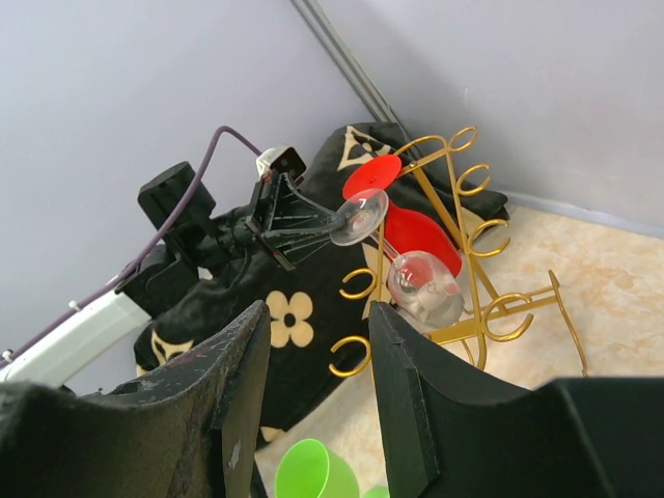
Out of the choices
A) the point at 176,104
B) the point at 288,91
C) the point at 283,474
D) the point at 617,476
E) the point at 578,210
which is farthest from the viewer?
the point at 288,91

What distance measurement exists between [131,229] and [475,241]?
660mm

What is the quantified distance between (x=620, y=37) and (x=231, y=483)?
0.533 meters

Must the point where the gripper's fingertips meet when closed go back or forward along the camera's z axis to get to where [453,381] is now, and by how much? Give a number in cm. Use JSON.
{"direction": "back", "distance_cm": 7.2}

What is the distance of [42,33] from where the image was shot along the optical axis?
2.085ft

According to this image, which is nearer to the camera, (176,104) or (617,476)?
(617,476)

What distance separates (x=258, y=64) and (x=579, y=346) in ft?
2.344

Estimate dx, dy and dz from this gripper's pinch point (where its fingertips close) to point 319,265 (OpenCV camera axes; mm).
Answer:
(-18, 2, 558)

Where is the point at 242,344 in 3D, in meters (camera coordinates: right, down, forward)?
(-0.022, 0.023, 0.100)

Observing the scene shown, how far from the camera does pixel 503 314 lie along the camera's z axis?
588 mm

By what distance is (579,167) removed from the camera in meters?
0.602

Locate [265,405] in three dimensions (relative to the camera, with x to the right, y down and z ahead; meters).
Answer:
(-0.121, 0.276, 0.733)

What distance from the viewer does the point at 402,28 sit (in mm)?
653

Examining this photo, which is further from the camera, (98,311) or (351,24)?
(351,24)

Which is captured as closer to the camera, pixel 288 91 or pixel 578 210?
pixel 578 210

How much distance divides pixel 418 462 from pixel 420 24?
0.678 metres

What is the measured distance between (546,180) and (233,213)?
0.530 metres

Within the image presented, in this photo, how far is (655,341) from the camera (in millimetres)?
486

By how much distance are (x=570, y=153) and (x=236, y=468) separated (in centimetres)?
65.7

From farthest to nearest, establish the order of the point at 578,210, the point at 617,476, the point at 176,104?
the point at 176,104 → the point at 578,210 → the point at 617,476

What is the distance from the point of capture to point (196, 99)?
0.749 metres

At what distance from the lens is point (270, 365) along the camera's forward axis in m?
0.714

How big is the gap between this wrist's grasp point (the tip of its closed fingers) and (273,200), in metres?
0.308

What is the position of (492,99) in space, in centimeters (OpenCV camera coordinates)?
(25.0, -23.9, 63.0)

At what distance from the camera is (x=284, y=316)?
0.704m

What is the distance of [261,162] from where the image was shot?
48.9 centimetres

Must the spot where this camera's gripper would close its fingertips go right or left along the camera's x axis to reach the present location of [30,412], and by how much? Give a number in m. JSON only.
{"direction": "left", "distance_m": 0.021}
